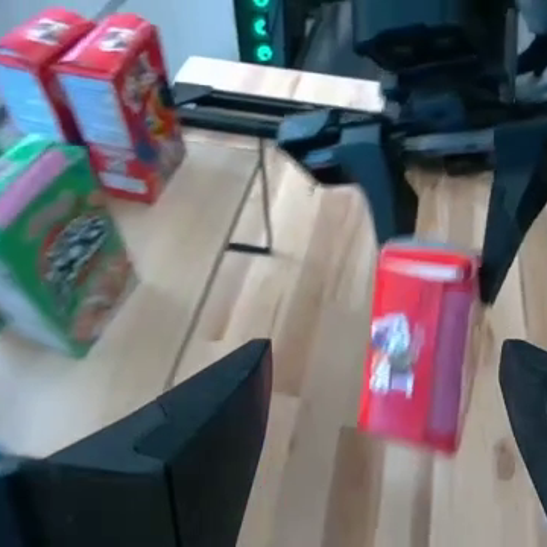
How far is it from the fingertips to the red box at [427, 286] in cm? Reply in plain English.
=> The red box at [427, 286] is located 7.1 cm from the end effector's fingertips.
